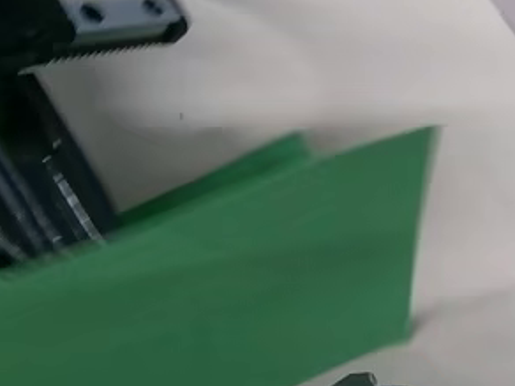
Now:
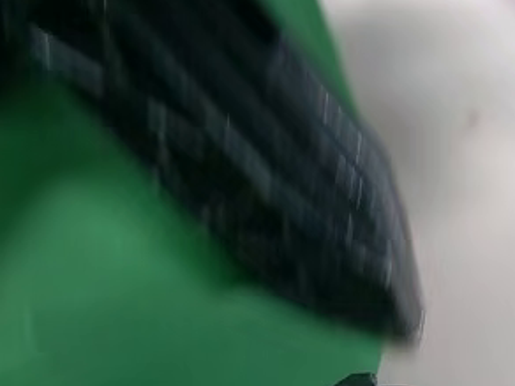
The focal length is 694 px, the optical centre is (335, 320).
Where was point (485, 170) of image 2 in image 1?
out of view
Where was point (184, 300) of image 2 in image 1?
out of view
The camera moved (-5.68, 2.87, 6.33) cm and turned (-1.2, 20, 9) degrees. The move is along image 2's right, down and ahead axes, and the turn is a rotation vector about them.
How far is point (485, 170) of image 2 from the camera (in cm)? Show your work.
Match in image 1: out of view, so can't triangulate
Depth by eye: about 16.8 cm
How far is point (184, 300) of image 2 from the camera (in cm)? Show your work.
Match in image 1: out of view, so can't triangulate
Depth by eye: about 11.3 cm
